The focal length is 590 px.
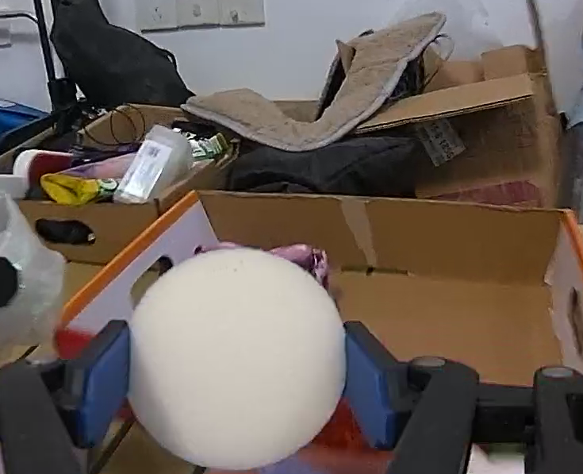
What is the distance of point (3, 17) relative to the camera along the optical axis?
1.131m

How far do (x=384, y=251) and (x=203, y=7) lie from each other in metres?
0.734

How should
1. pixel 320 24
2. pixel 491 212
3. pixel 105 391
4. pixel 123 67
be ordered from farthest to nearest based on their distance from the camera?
1. pixel 320 24
2. pixel 123 67
3. pixel 491 212
4. pixel 105 391

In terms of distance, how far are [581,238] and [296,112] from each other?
27.15 inches

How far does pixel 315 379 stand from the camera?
12.8cm

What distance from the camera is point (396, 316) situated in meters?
0.453

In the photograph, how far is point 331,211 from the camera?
1.646 ft

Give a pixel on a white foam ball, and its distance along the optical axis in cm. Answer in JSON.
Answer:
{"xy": [235, 353], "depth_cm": 12.6}

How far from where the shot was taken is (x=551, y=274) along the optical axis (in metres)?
0.460

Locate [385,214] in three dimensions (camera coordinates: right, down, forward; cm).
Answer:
(7.8, -1.8, 48.9)

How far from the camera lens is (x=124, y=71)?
0.880 meters

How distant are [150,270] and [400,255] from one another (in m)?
0.210

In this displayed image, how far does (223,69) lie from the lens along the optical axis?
3.554ft

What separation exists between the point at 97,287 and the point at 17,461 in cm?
33.3

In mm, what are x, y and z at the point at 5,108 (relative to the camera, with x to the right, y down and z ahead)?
(-611, -272, 1141)

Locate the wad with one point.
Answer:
(30, 268)

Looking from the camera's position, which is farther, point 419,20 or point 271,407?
point 419,20

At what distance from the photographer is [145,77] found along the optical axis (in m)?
0.888

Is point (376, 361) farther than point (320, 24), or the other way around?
point (320, 24)
